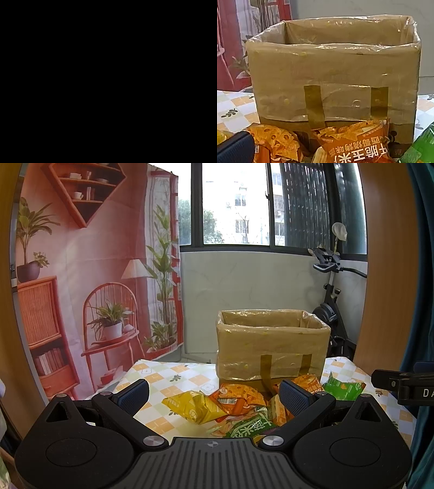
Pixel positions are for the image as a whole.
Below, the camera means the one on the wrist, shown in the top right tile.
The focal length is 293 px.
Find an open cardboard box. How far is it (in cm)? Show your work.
Pixel: (336, 76)
Edge pixels: (250, 69), (418, 84)
Apparent size = √((418 - 250)² + (84 - 69)²) = 169 px
Real size ≈ 29.1 cm
Distance = focal length × real size / apparent size = 293 × 29.1 / 169 = 50.5 cm
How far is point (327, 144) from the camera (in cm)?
41.9
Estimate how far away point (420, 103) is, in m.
0.724
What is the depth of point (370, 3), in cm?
185.6
